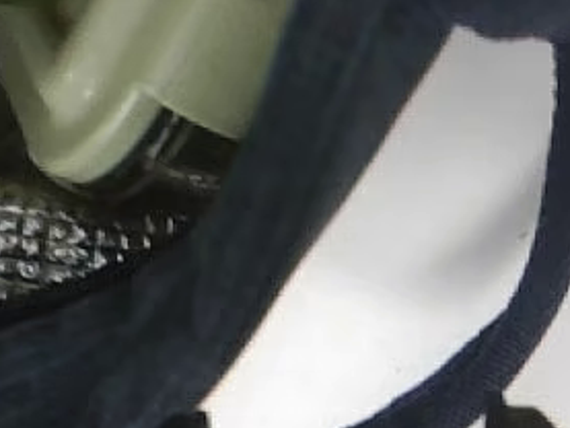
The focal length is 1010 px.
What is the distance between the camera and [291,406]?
29.9cm

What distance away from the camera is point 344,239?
288 mm

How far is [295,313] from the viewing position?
295 mm

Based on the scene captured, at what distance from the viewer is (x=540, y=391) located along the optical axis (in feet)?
0.92

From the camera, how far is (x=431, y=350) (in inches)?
11.30

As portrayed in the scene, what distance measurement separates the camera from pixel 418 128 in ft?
0.92

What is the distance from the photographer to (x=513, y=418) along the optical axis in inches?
4.38

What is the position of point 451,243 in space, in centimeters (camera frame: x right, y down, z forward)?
(4.7, 0.8, 28.1)

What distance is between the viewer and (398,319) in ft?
0.94

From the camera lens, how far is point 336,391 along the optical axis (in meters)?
0.29
